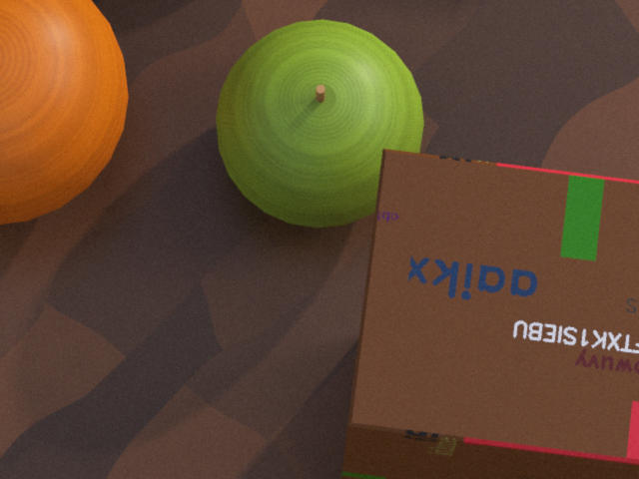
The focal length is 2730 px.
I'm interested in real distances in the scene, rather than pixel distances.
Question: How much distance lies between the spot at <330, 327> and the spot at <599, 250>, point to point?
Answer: Approximately 0.236 m

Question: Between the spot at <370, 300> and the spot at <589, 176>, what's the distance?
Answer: Approximately 0.055 m

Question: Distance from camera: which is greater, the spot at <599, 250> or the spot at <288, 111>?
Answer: The spot at <288, 111>

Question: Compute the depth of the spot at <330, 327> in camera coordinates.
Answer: Approximately 0.820 m

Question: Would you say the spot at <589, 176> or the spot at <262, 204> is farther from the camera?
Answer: The spot at <262, 204>

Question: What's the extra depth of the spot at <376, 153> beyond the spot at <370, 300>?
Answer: Approximately 0.191 m

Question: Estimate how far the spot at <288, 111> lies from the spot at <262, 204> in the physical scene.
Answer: Approximately 0.033 m

